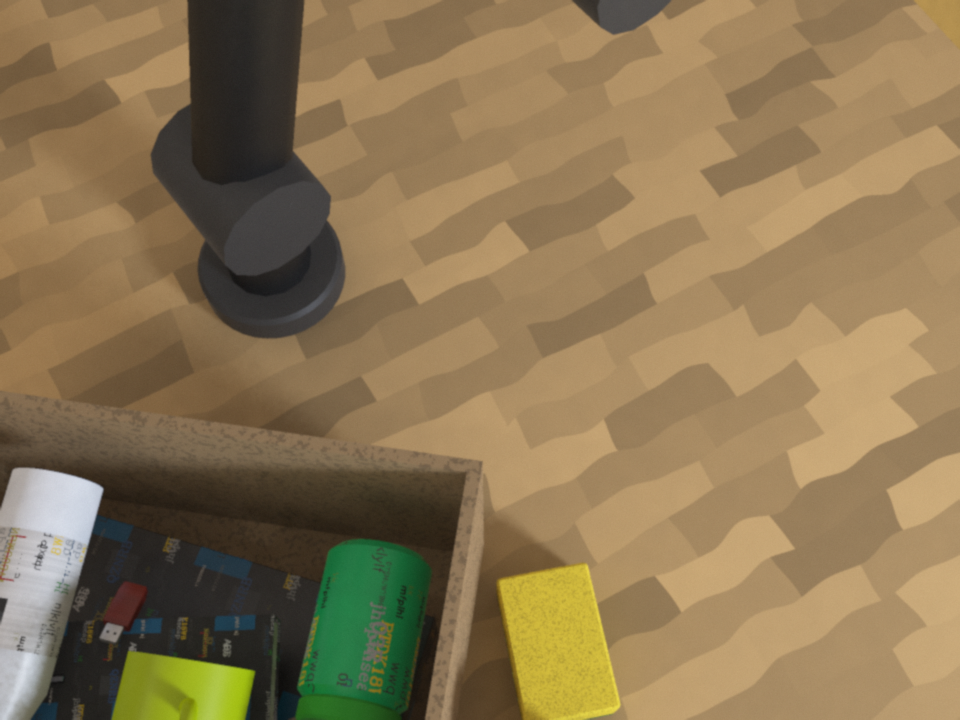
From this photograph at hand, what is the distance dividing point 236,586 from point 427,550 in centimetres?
16.0

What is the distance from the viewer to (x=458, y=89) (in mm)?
1096

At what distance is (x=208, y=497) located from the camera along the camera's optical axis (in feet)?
2.804

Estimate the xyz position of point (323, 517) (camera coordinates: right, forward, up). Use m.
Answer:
(-0.126, 0.856, -0.126)

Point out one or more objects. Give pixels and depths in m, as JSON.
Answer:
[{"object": "USB stick", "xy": [123, 611], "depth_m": 0.734}]

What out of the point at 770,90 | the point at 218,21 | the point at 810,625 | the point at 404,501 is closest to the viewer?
the point at 218,21

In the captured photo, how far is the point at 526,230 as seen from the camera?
1025mm

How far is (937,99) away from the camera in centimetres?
108.7

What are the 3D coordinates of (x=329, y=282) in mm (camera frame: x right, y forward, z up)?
(-136, 963, 70)

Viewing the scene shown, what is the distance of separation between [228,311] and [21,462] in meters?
0.215

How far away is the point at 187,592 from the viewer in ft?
2.714

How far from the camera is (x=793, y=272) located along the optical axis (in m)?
1.005

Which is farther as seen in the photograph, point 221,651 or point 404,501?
point 404,501

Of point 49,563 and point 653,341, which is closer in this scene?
point 49,563

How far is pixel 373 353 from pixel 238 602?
26.0 centimetres

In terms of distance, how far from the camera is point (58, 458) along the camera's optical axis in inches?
32.22

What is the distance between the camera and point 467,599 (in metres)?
0.747

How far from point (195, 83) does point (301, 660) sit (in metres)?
0.430
